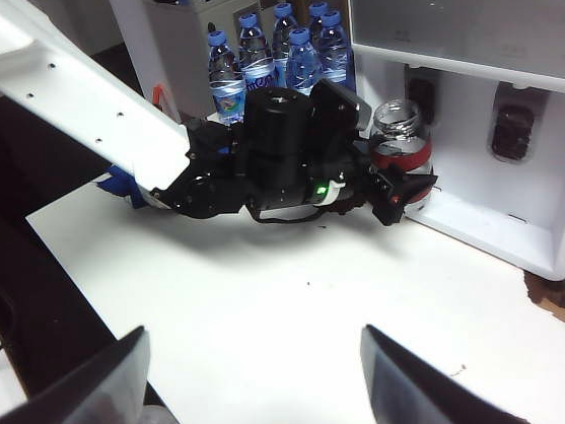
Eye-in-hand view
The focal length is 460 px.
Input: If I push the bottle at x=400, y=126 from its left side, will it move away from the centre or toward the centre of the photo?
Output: away from the centre
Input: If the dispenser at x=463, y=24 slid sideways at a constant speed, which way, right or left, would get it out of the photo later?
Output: left
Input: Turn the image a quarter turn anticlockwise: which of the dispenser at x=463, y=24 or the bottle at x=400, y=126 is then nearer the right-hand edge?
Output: the bottle
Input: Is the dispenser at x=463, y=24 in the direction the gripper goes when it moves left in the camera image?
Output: no
